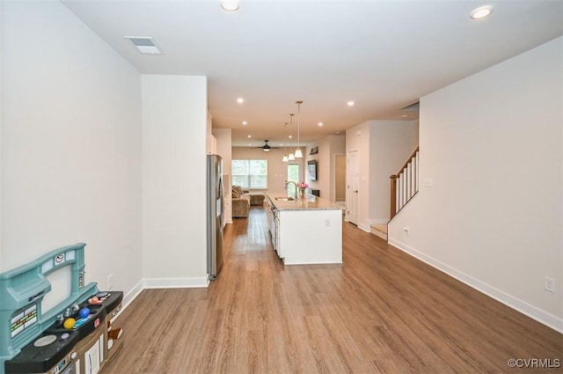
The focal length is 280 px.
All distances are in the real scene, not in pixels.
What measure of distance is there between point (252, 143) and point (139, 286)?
9.61 meters

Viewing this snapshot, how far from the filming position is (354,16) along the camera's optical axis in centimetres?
223

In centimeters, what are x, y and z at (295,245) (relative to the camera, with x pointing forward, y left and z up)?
(455, -22, -93)

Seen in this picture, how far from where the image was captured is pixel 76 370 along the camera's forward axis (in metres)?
1.76

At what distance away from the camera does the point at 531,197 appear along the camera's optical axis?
288 centimetres

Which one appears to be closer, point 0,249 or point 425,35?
point 0,249

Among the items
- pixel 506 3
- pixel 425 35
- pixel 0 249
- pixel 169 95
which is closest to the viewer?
pixel 0 249

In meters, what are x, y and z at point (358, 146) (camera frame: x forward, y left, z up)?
(7.41, -2.01, 1.06)

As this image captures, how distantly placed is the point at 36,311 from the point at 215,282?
2164 mm

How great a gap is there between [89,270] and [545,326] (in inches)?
165

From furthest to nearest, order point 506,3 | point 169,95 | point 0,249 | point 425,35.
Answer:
point 169,95, point 425,35, point 506,3, point 0,249

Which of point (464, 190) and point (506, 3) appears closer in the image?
point (506, 3)

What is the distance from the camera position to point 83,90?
91.8 inches

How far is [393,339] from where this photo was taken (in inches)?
97.0

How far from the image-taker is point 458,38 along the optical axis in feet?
8.57

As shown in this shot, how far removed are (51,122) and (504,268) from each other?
4482 millimetres

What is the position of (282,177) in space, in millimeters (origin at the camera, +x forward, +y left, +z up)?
(14047, -65, 479)

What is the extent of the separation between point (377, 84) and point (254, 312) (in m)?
3.36

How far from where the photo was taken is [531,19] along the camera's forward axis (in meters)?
2.30

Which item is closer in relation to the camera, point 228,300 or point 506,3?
point 506,3

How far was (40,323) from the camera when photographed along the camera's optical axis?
1.78m

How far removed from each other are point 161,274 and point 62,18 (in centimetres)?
282

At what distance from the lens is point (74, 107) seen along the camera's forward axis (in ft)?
7.25
